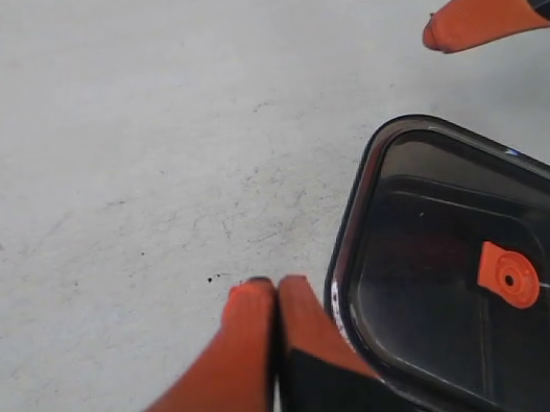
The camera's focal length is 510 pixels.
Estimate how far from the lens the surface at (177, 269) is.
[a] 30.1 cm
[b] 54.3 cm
[a] 30.1 cm
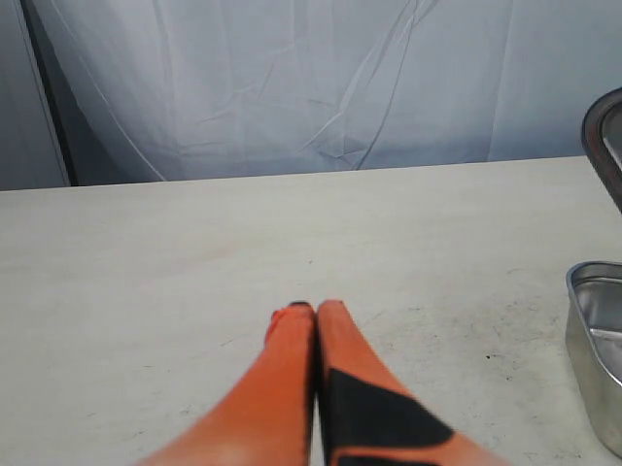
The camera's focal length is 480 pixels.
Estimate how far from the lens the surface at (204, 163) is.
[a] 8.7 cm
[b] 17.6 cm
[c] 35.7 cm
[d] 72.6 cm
[d] 72.6 cm
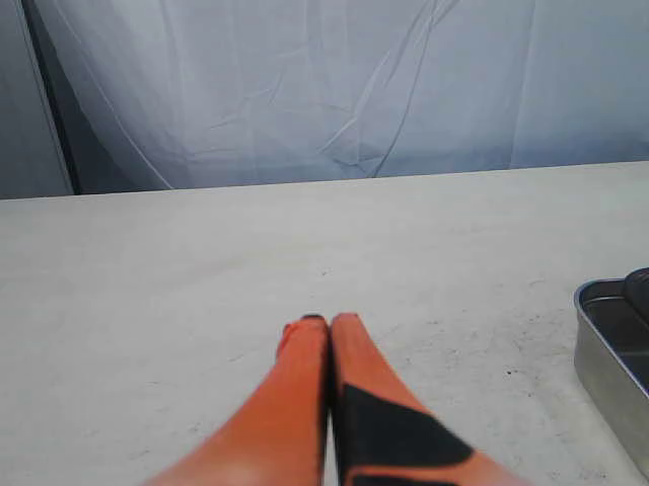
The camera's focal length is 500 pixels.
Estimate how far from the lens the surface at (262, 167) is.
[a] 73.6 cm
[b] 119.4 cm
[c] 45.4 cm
[a] 73.6 cm
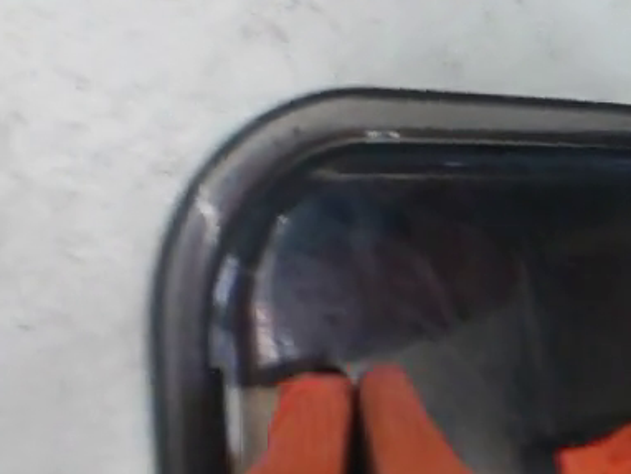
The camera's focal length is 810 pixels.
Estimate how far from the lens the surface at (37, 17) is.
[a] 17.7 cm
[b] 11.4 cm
[a] 17.7 cm
